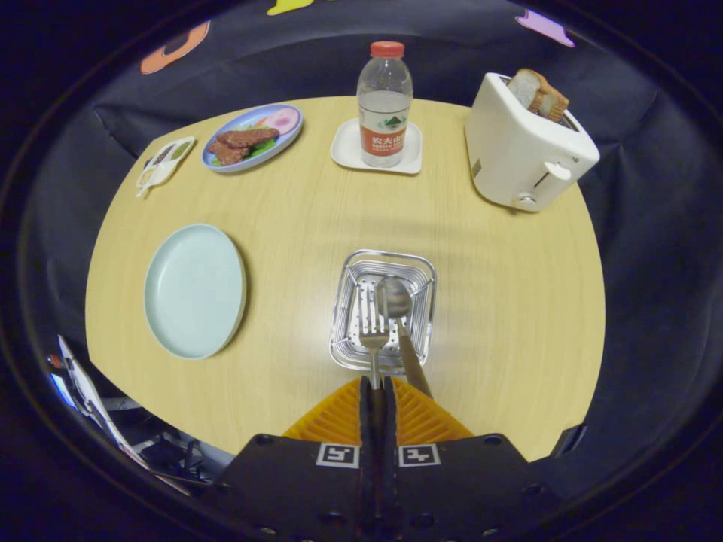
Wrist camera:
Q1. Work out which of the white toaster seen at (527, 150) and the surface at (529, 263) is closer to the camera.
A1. The closer one is the white toaster seen at (527, 150).

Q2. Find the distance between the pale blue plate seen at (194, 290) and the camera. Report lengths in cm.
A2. Roughly 29.3 centimeters from the viewpoint.

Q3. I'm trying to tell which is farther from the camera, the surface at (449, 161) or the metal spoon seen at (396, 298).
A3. The surface at (449, 161) lies farther out.

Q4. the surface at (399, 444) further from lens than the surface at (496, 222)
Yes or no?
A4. no

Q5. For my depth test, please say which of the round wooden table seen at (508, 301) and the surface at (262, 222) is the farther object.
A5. Probably the surface at (262, 222).

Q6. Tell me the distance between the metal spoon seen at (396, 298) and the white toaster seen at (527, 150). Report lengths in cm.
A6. Just about 23.9 centimeters.

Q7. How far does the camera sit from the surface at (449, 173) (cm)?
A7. It's roughly 32.5 centimeters from the lens.

